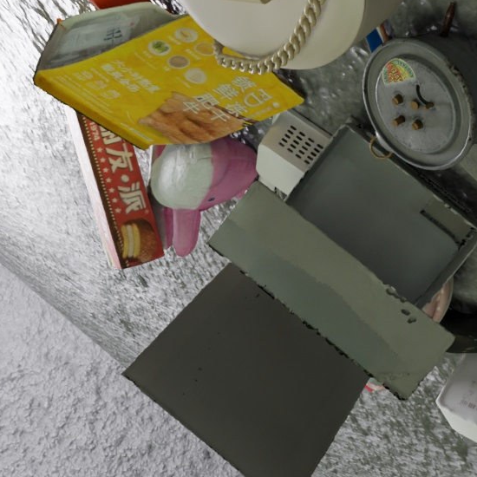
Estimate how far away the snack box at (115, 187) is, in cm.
102.2
